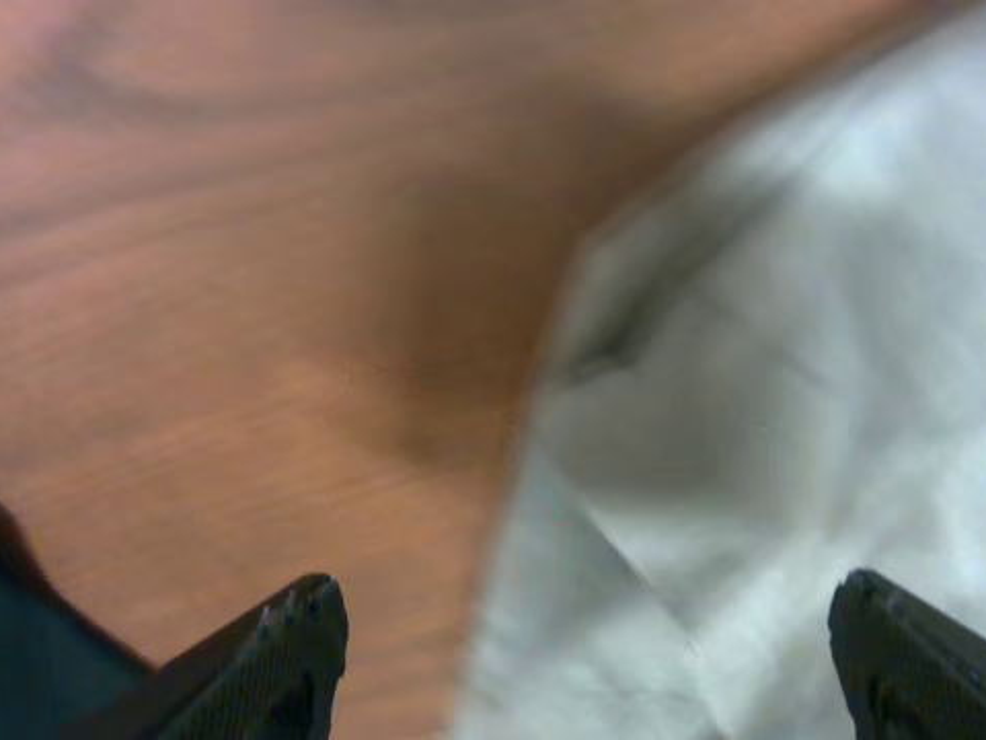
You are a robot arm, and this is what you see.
Should the hand be moved left or right to match up with the grey garment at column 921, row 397?
right
Along the approach axis only, how far from the fingertips to the grey garment?
about 0.076 m
